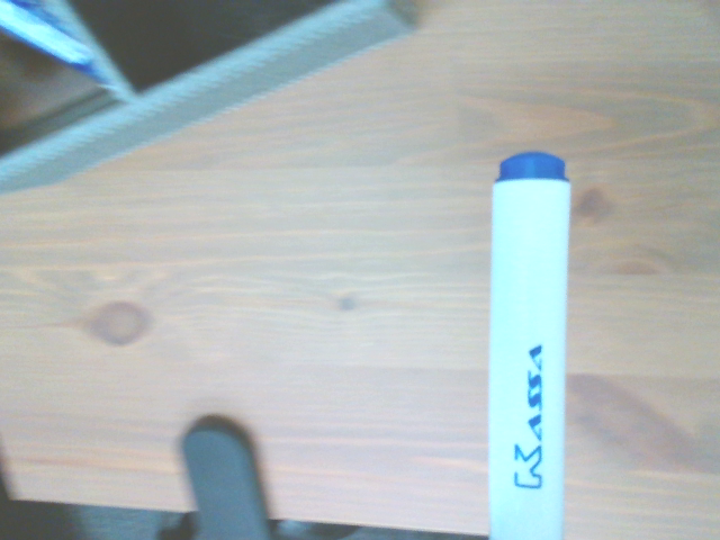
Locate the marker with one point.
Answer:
(530, 359)

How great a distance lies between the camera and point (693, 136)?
258mm

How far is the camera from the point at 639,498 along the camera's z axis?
11.90 inches

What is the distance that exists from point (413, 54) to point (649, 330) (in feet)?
0.483

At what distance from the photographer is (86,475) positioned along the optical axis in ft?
1.172

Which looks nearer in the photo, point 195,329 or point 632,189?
point 632,189

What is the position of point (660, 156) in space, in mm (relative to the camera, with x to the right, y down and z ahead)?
(114, -41, 262)

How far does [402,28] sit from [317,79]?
0.044m

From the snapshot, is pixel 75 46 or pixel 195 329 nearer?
pixel 75 46

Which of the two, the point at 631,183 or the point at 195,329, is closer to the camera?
the point at 631,183

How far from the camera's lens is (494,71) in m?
0.263

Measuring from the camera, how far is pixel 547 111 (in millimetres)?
265

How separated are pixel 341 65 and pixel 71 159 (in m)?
0.110

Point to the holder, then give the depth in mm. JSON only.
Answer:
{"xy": [213, 84], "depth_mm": 222}

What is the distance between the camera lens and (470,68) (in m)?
0.265

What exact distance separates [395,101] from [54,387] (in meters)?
0.224

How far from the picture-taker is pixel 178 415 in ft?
1.108

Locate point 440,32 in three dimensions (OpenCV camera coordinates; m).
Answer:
(0.030, -0.089, 0.263)

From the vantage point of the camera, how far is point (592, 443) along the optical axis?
11.79 inches
